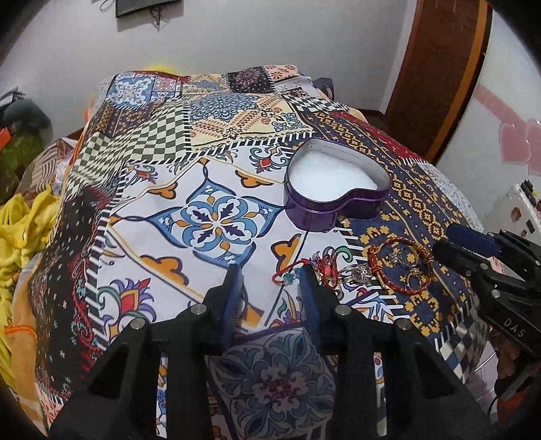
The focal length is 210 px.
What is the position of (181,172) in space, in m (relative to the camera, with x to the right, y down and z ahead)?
(-0.099, -0.050, 0.210)

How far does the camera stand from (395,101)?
1557mm

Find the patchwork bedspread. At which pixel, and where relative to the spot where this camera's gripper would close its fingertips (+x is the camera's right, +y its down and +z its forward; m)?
[216, 223], offset (-0.046, -0.030, 0.043)

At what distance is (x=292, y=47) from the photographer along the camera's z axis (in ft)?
3.60

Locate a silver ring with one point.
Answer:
(358,272)

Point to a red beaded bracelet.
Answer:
(399, 264)

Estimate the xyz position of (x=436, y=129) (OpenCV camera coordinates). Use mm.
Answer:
(1402, -756, 1229)

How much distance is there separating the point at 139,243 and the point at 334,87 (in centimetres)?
188.4

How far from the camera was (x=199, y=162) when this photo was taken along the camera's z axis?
0.727ft

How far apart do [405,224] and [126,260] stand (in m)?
0.24

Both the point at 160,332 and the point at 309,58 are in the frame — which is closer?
the point at 160,332

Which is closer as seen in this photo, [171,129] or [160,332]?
[160,332]

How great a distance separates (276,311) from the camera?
4.59 inches

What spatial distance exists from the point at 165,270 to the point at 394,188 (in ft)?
0.78

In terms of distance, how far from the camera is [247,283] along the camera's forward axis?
12.8 centimetres

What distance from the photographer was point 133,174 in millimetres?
178

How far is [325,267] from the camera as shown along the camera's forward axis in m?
0.15

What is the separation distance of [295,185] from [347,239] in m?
0.06

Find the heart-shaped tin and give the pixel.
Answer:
[335, 200]

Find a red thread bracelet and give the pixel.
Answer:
(290,266)

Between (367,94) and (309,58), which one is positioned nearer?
(309,58)

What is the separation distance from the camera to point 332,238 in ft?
0.55
